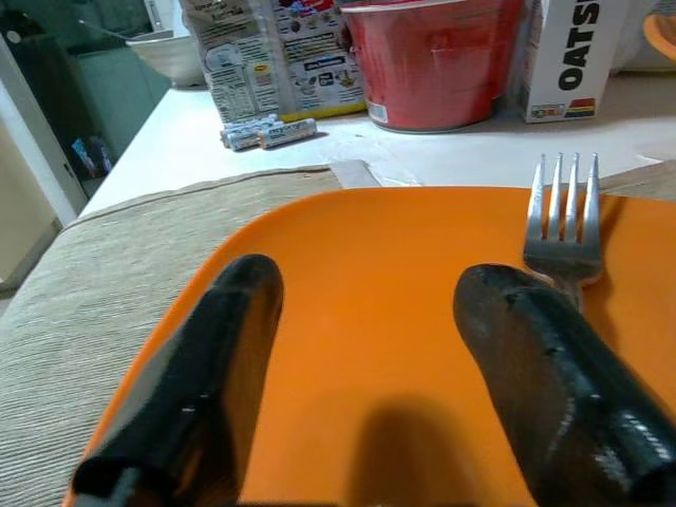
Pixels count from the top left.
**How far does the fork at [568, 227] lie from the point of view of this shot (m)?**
0.158 m

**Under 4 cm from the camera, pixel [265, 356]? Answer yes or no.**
no

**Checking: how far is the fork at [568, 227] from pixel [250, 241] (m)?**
0.125 m

